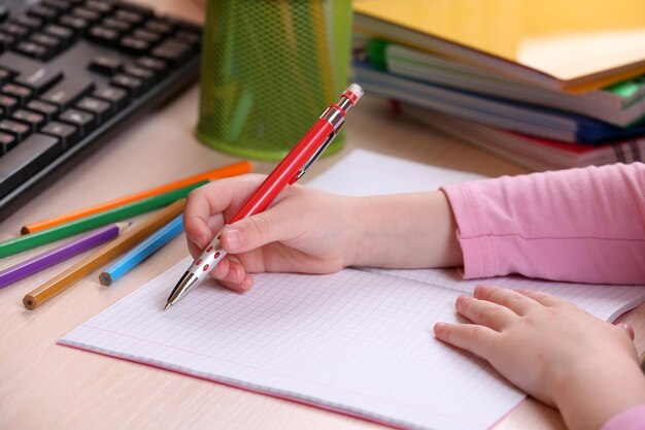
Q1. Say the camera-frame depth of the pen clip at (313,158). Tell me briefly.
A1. Its depth is about 78.7 cm.

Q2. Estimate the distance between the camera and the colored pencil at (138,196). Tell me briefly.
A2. I'd say 85.5 cm.

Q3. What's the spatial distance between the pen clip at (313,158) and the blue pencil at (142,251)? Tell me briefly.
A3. Roughly 10.4 cm.

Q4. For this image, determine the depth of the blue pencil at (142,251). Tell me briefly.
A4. About 79.7 cm.

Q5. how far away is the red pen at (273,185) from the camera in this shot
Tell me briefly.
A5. Its depth is about 77.3 cm.

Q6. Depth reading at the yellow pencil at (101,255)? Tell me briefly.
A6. 78.9 cm from the camera.

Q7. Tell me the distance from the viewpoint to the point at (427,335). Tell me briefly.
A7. Somewhere near 73.5 cm.

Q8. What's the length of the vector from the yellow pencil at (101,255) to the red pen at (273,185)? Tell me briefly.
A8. ~10.0 cm

